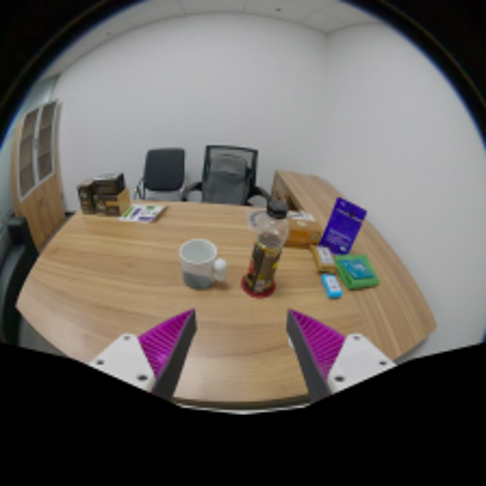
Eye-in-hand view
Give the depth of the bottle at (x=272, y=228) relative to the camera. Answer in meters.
0.364
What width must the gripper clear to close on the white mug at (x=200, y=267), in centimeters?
9.9
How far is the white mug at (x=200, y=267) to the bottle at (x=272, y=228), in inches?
7.0
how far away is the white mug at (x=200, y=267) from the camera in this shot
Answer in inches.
16.1
